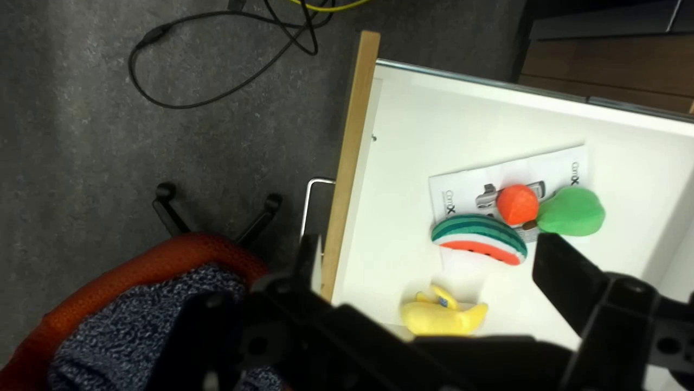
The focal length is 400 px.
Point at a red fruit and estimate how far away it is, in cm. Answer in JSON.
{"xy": [516, 203], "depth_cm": 50.7}
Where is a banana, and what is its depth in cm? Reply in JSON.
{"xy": [438, 318], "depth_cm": 57.5}
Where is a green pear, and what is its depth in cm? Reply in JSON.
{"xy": [575, 212], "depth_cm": 50.3}
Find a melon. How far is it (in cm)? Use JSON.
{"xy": [480, 238], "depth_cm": 51.2}
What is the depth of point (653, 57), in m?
0.62
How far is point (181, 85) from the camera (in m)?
1.18
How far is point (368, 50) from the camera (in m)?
0.37
